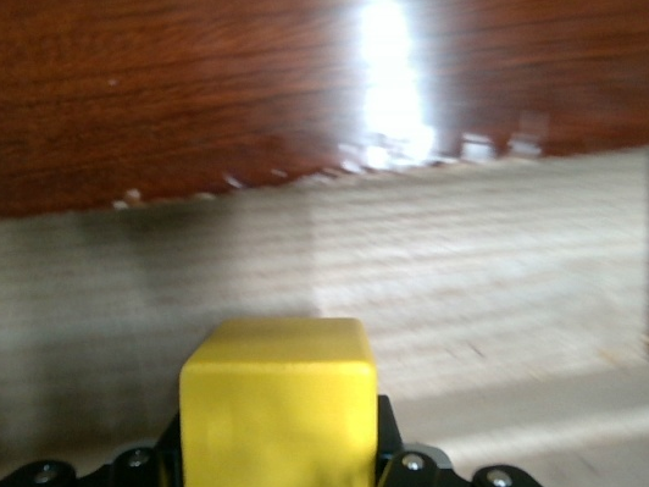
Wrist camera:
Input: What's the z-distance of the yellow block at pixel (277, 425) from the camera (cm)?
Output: ~11.6cm
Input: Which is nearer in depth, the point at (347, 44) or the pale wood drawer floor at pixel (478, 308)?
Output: The point at (347, 44)
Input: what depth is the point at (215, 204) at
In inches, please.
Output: ~7.5in
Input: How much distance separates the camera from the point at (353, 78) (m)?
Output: ~0.104m
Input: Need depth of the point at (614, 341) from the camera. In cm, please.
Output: ~22.1cm
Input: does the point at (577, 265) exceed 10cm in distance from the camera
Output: Yes
